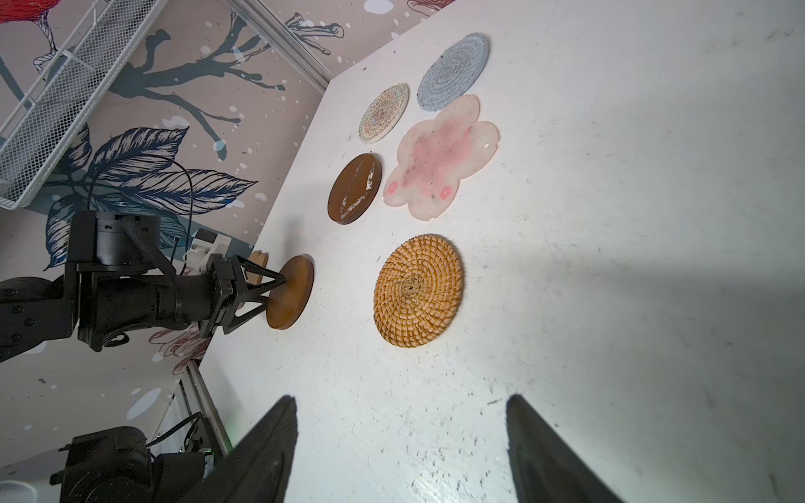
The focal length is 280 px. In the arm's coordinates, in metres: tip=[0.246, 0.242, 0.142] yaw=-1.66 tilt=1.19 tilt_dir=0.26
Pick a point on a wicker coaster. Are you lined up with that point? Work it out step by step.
Wicker coaster: at (420, 280)
Going straight down, the gripper lands at: (533, 426)
Error right in the picture ≈ -0.074 m
Error up in the picture ≈ 0.117 m
Picture right, in the arm's axes = (cos(yaw), sin(yaw)) = (cos(-1.66), sin(-1.66)) = (-0.089, -0.996)
Picture up, in the arm's axes = (-sin(yaw), cos(yaw)) = (0.996, -0.089)
Move = error right * picture right + error up * picture up = -0.074 * (-0.089, -0.996) + 0.117 * (0.996, -0.089) = (0.123, 0.063) m
New position = tip + move = (0.246, 0.242) + (0.123, 0.063) = (0.369, 0.305) m
Length of the move = sqrt(0.123^2 + 0.063^2) = 0.138 m
Lined up (within 0.02 m)? 0.138 >= 0.02, so no
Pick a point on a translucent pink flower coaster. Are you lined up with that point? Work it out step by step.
Translucent pink flower coaster: at (445, 149)
Going straight down, the gripper lands at: (533, 426)
Error right in the picture ≈ -0.027 m
Error up in the picture ≈ 0.259 m
Picture right, in the arm's axes = (cos(yaw), sin(yaw)) = (cos(-1.66), sin(-1.66)) = (-0.089, -0.996)
Picture up, in the arm's axes = (-sin(yaw), cos(yaw)) = (0.996, -0.089)
Move = error right * picture right + error up * picture up = -0.027 * (-0.089, -0.996) + 0.259 * (0.996, -0.089) = (0.260, 0.004) m
New position = tip + move = (0.246, 0.242) + (0.260, 0.004) = (0.506, 0.246) m
Length of the move = sqrt(0.260^2 + 0.004^2) = 0.260 m
Lined up (within 0.02 m)? 0.260 >= 0.02, so no
